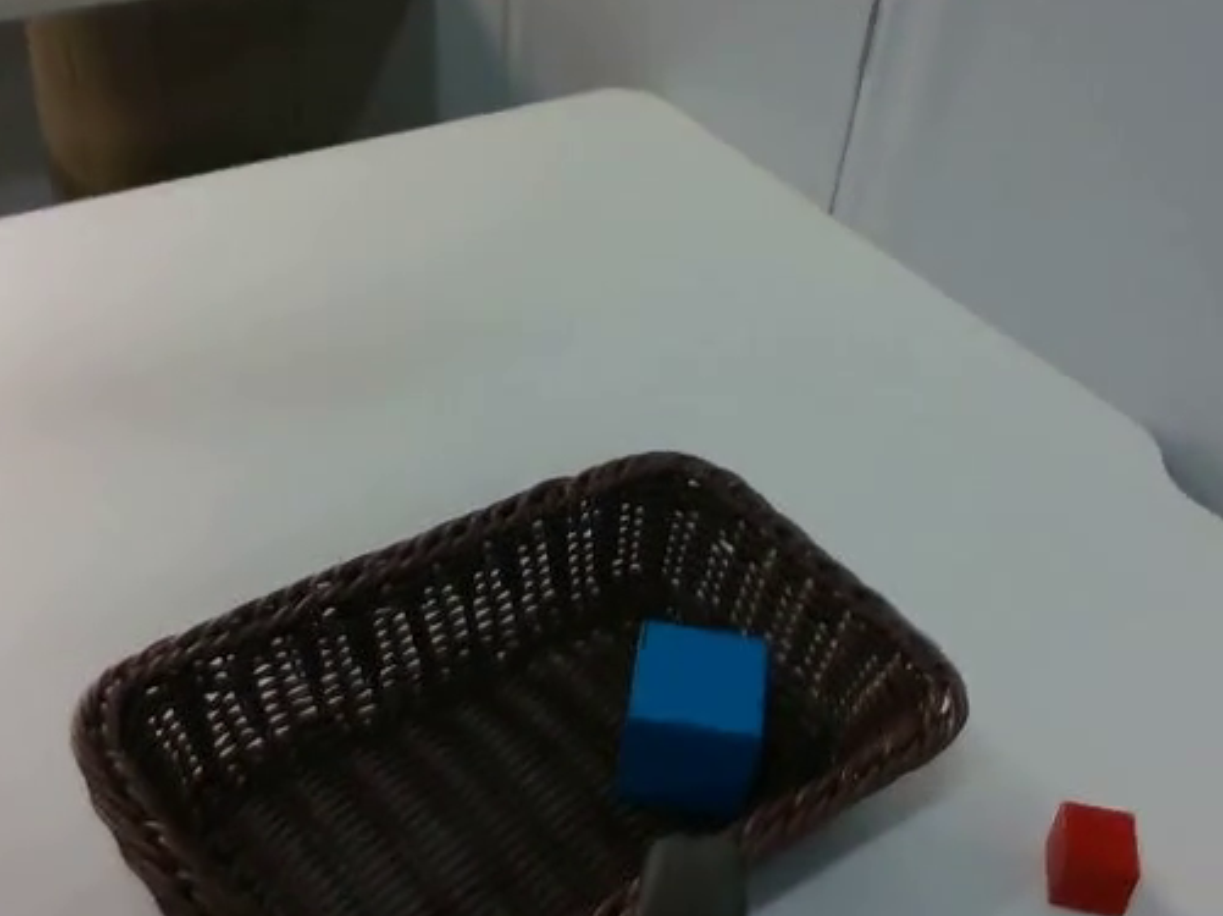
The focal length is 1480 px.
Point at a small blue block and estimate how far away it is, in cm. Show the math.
Position in the image: (696, 690)
Endpoints: (680, 809), (710, 631)
Apparent span = √((710 - 680)² + (809 - 631)²) = 181 px
Actual span ≈ 7.0 cm
Depth = focal length · actual span / apparent span = 1480 · 7.0 / 181 = 57.2 cm
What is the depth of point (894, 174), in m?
0.925
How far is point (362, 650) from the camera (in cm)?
58.6
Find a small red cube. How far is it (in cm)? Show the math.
Position in the image: (1092, 841)
Endpoints: (1083, 909), (1103, 808)
Apparent span = √((1103 - 1083)² + (909 - 808)²) = 103 px
Actual span ≈ 3.9 cm
Depth = focal length · actual span / apparent span = 1480 · 3.9 / 103 = 56.0 cm
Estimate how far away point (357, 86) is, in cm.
142.1
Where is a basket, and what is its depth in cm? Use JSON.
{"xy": [350, 780], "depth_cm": 57.7}
